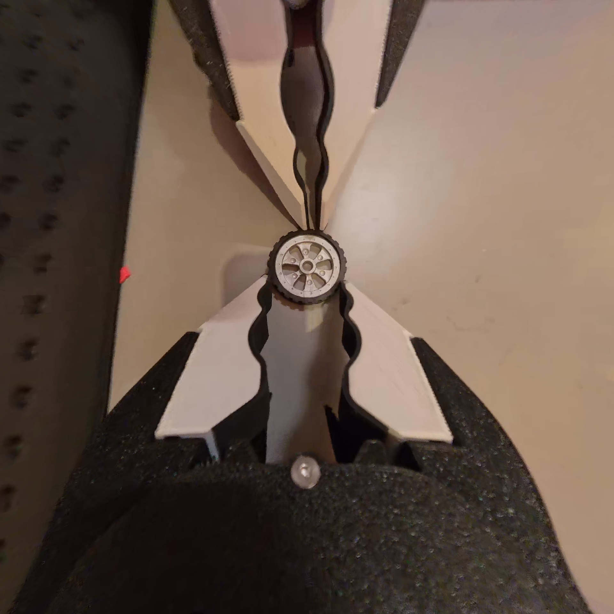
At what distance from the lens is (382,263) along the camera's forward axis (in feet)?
0.532

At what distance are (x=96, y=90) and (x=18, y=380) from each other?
0.534 feet

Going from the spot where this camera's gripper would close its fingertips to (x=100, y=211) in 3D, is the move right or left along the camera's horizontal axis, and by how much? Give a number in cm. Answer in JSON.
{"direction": "left", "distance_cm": 11.5}

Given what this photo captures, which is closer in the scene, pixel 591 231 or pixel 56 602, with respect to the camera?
pixel 56 602

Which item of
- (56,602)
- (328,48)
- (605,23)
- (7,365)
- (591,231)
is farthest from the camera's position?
(605,23)

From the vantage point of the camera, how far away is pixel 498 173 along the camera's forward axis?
6.89 inches

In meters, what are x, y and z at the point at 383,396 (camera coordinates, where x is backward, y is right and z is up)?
(-0.071, 0.021, -0.025)

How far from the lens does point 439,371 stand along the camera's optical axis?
7.9cm

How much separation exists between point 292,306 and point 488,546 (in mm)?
126

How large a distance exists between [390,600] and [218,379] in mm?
58

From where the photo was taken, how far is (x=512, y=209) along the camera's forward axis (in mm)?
172

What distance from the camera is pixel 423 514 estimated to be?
4.6 centimetres

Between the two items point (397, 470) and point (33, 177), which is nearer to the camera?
point (397, 470)

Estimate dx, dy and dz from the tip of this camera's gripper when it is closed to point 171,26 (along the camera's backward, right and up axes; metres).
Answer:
(-0.026, -0.094, 0.179)

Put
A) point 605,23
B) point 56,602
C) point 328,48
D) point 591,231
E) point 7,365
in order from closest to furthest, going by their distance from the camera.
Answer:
1. point 56,602
2. point 328,48
3. point 7,365
4. point 591,231
5. point 605,23

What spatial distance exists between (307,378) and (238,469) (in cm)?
10.0

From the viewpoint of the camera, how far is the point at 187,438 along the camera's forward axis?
61 mm

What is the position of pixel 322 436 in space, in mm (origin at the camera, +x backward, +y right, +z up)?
(-146, 9, -73)

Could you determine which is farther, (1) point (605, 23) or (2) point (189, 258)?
(1) point (605, 23)

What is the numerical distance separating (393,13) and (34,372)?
215mm

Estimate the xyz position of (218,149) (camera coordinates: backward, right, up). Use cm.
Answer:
(-16.8, -5.8, 10.2)

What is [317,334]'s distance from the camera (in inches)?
6.06

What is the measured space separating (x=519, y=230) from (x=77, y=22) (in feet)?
0.984

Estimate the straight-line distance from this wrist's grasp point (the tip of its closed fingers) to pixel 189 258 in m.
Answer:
0.074

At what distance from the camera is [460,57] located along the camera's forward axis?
18.7 centimetres

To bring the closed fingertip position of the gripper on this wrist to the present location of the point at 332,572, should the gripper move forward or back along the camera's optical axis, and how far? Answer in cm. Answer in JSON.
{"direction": "back", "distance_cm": 11.3}

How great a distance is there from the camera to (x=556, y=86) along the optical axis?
0.614ft
